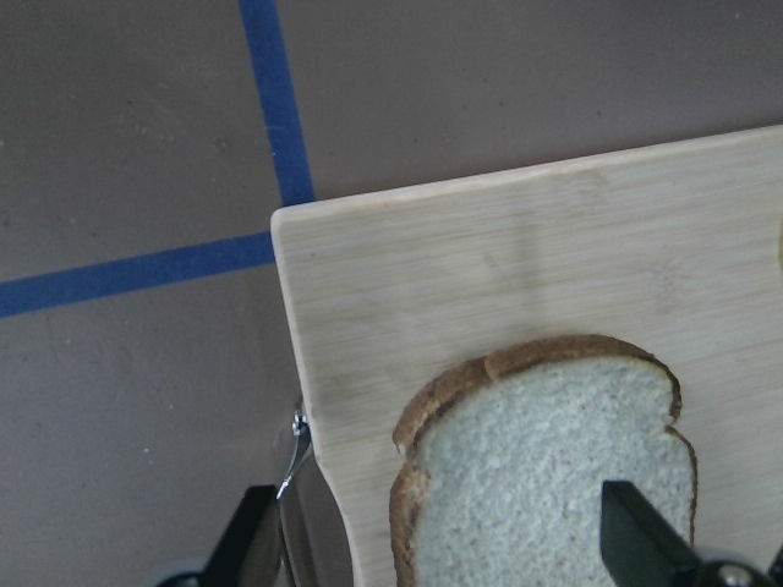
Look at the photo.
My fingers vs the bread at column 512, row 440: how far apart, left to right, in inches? That's 1.0 inches right.
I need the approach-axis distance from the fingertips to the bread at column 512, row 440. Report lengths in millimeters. The bread at column 512, row 440: 17 millimeters.
